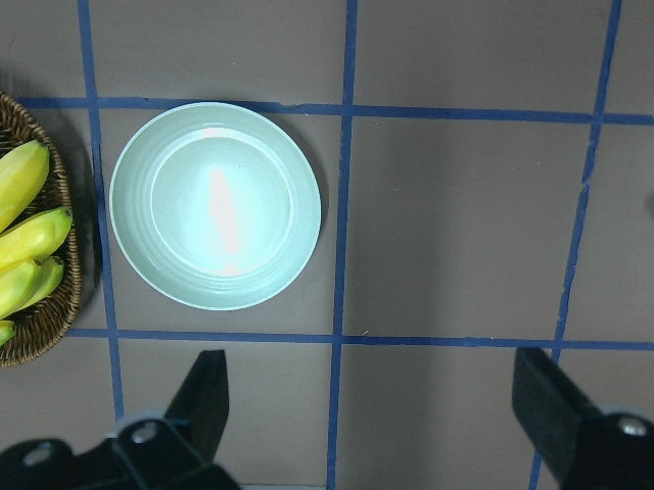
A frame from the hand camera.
**Question:** depth from camera for the spot at (604, 280)
Use inches. Reply in plain English.
**Answer:** Roughly 19.6 inches.

**Question:** What's the depth to the spot at (241, 71)? Use inches. Reply in plain English.
**Answer:** 17.2 inches or so.

**Question:** How far from the camera would you say the spot at (317, 92) is? Use inches. Reply in plain English.
**Answer:** The depth is 17.5 inches.

**Question:** Tell me how far into the scene the spot at (370, 273) sits, measured from the camera. Use inches. Reply in plain English.
**Answer:** The spot at (370, 273) sits about 19.3 inches away.

